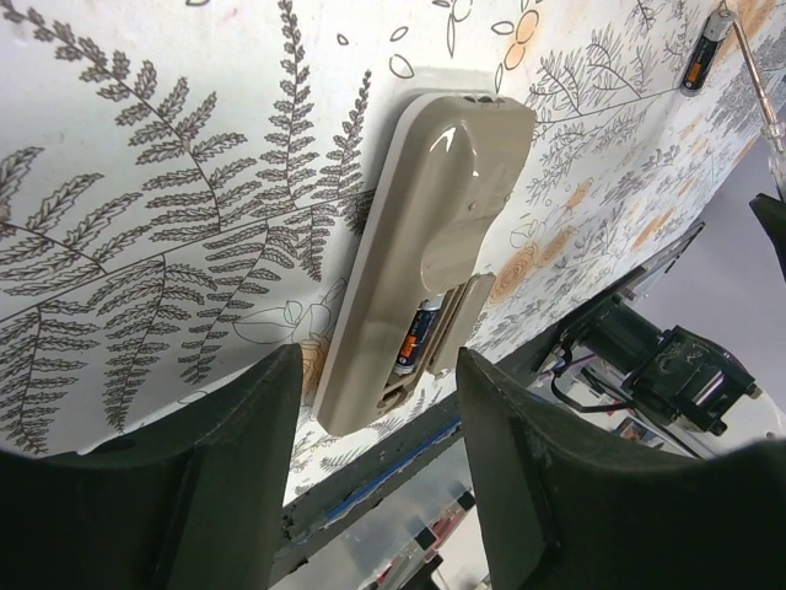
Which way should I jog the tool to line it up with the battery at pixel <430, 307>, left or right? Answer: Right.
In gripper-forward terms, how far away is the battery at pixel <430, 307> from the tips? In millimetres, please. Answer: Around 16 millimetres forward.
